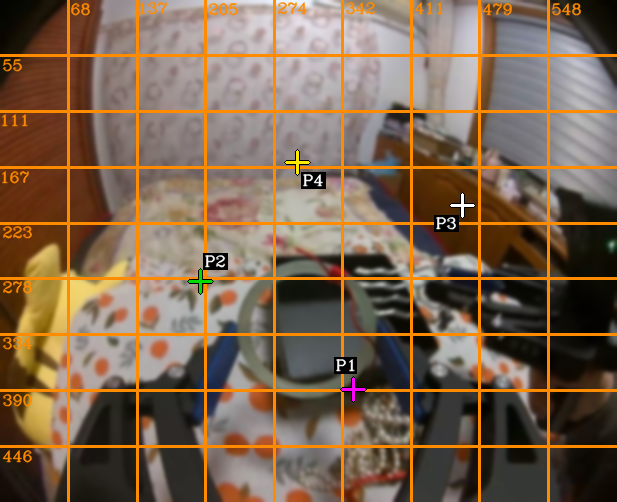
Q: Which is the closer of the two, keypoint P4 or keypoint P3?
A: That would be keypoint P3.
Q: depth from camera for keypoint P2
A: I'd say 55.6 cm.
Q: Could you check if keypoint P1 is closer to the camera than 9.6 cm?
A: No
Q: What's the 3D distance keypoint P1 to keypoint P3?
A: 149.7 cm or so.
